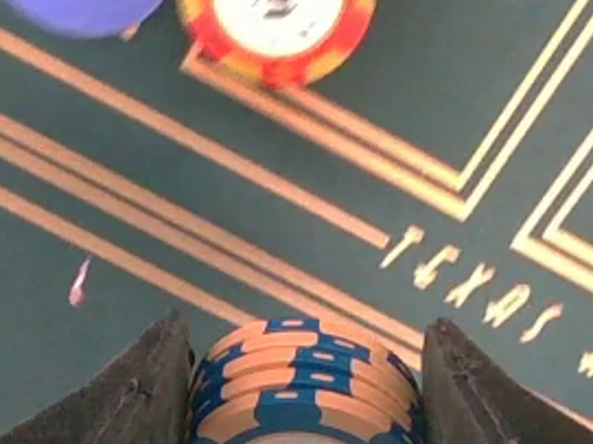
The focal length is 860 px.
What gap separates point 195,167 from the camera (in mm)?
215

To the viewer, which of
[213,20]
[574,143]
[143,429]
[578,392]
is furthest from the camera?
[578,392]

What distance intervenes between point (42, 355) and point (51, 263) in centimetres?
3.0

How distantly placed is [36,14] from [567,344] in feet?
0.512

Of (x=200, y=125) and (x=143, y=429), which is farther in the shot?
(x=200, y=125)

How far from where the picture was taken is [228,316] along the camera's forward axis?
0.761 ft

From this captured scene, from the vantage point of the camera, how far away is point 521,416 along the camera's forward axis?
96 millimetres

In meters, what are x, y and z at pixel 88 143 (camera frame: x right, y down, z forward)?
(-0.052, -0.020, 0.216)

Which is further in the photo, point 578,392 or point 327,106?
point 578,392

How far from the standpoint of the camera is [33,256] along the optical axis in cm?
23.1

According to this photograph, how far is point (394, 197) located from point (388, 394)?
111 millimetres

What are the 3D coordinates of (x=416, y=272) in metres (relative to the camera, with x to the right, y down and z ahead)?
(0.031, 0.013, 0.220)

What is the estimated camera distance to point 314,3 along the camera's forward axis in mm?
177

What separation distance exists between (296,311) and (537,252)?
6.4cm

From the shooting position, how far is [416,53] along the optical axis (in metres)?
0.197

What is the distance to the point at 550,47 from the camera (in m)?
0.193

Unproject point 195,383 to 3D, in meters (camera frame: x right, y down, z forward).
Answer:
(-0.016, 0.025, 0.134)

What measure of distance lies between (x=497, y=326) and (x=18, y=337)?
5.21 inches

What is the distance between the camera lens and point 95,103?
0.692 ft

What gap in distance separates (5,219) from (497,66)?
0.431 feet

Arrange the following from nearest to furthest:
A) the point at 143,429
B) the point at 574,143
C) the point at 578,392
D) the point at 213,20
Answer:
the point at 143,429, the point at 213,20, the point at 574,143, the point at 578,392

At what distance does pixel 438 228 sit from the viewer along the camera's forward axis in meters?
0.215

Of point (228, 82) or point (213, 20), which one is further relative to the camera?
point (228, 82)
